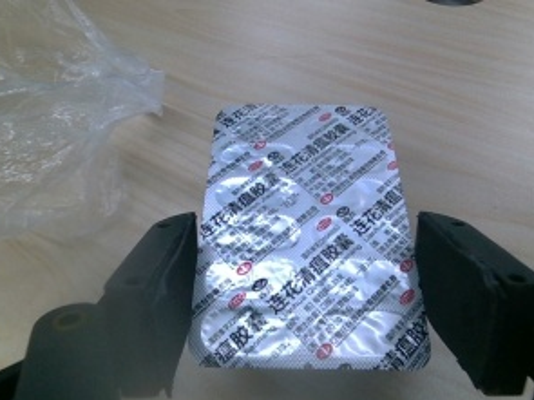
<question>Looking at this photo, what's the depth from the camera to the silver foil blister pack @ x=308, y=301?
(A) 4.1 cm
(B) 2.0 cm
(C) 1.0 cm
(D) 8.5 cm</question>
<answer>(D)</answer>
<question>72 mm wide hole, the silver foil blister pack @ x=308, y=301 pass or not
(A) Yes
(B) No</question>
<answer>(A)</answer>
